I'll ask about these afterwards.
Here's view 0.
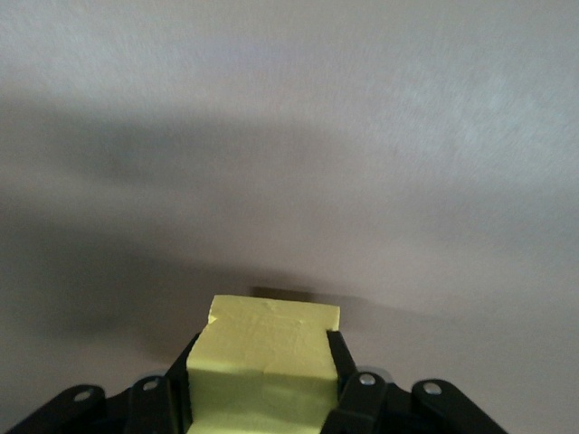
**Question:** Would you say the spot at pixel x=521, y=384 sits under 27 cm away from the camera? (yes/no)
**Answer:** yes

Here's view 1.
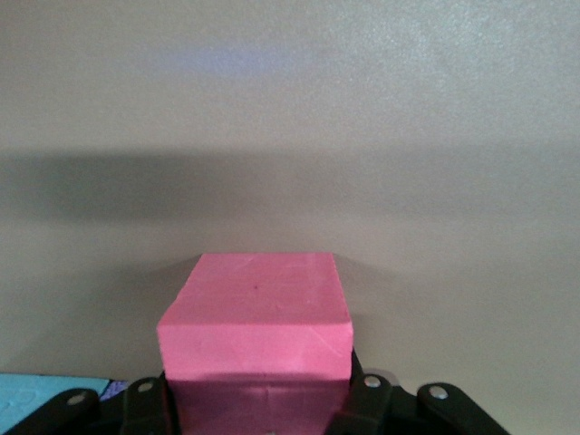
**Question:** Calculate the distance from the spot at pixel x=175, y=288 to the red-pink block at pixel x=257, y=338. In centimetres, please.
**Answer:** 7.7

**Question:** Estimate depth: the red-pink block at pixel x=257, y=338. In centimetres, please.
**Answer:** 10.5

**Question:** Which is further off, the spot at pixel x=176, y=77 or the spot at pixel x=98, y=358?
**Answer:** spot at pixel x=98, y=358

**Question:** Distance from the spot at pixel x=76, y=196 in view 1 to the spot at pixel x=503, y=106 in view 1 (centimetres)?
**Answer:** 18.5

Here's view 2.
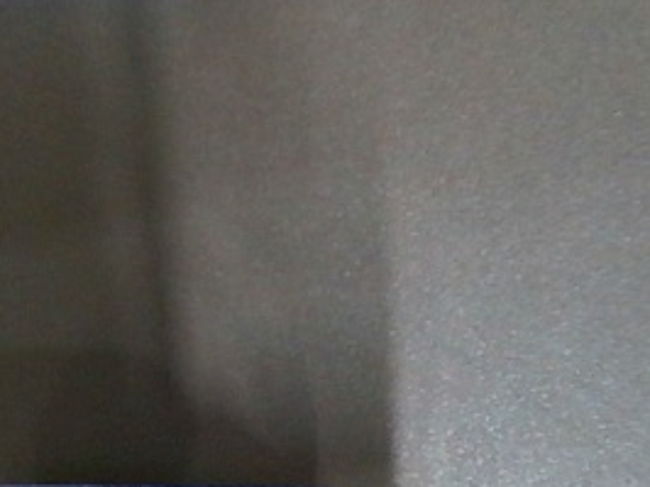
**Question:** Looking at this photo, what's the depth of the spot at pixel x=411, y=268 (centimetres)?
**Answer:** 16.6

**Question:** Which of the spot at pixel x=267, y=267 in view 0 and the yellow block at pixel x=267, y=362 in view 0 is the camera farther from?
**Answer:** spot at pixel x=267, y=267 in view 0

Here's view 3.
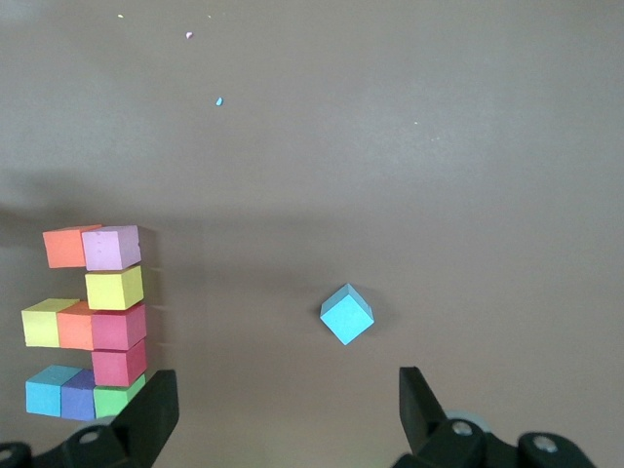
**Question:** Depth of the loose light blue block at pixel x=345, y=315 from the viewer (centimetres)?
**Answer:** 56.7

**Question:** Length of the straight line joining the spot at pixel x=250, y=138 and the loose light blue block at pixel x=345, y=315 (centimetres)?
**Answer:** 31.2

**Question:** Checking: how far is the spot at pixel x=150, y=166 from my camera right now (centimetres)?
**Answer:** 61.8

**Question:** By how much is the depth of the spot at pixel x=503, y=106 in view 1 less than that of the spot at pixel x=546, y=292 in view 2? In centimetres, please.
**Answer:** 2.7

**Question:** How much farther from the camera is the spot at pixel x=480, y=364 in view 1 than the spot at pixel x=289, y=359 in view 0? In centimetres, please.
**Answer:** 5.0

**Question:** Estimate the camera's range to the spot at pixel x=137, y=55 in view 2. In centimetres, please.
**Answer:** 16.2

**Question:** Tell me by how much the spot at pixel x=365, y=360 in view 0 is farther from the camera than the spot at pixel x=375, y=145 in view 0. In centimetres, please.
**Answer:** 2.9

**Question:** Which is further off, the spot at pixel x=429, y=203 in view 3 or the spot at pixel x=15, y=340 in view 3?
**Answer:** spot at pixel x=15, y=340 in view 3

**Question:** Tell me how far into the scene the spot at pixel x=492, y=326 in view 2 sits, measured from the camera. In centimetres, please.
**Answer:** 16.8

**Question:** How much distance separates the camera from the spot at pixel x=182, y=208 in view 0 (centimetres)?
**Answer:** 19.2

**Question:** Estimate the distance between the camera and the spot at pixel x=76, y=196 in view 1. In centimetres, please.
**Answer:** 15.3

